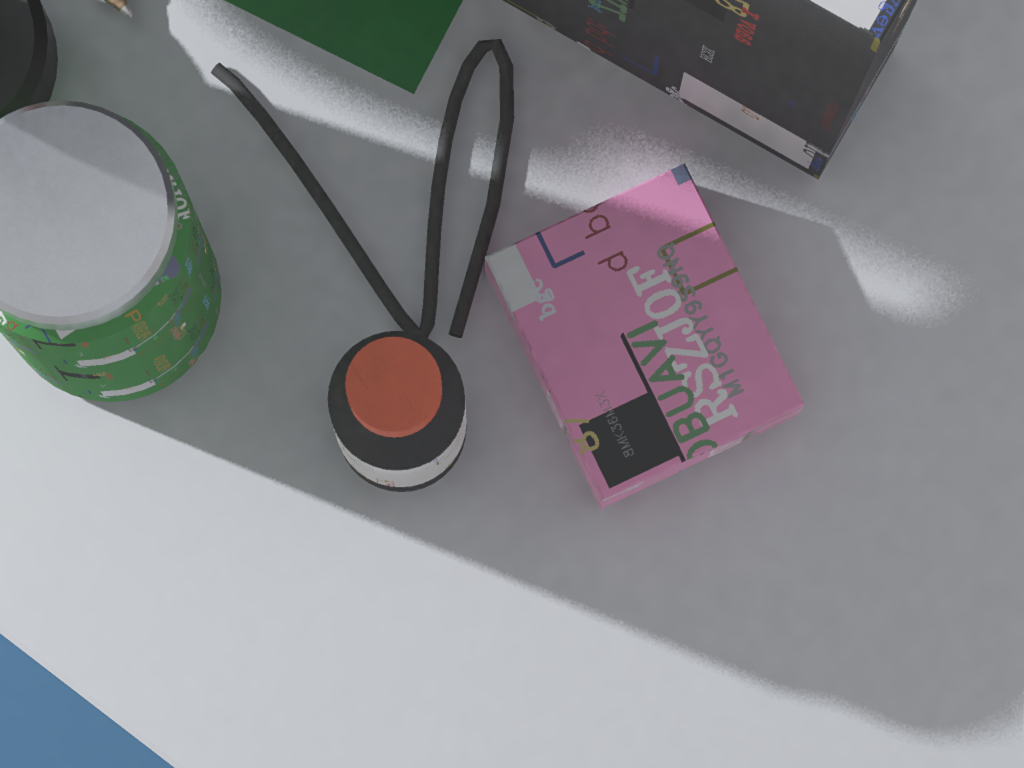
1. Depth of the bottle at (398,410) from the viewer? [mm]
1061 mm.
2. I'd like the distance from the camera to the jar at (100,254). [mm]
Estimated at 1018 mm.
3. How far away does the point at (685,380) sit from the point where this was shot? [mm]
Its depth is about 1136 mm.
